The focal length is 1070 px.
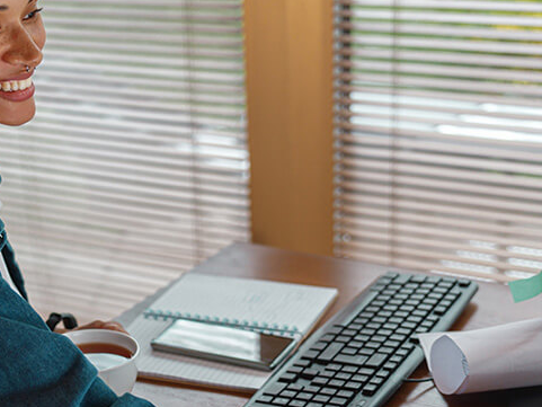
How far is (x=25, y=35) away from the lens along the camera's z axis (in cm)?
110

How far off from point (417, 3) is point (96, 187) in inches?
34.0

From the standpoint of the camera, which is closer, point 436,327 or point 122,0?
point 436,327

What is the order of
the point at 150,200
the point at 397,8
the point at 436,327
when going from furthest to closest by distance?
the point at 150,200 → the point at 397,8 → the point at 436,327

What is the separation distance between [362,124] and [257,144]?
0.69ft

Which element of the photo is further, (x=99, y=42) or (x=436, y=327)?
(x=99, y=42)

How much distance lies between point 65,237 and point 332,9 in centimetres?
91

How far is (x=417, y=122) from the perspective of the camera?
6.74 ft

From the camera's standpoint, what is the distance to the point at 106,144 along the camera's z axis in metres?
2.38

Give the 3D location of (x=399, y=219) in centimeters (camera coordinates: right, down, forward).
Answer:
(25, 3, 214)

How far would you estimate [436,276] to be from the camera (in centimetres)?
155

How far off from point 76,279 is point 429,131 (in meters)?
0.97

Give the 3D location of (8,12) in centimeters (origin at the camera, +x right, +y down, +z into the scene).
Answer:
(-27, -20, 107)

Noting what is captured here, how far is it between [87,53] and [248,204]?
1.62ft

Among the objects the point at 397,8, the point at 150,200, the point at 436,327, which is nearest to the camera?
the point at 436,327

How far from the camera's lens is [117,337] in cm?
122

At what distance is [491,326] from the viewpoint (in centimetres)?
141

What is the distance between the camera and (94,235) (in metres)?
2.49

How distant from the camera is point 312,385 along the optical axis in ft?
3.99

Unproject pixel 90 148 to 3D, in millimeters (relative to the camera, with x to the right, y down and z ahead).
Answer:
(-408, -126, 2402)

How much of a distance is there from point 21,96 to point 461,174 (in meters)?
1.11

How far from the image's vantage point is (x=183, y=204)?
2.34m
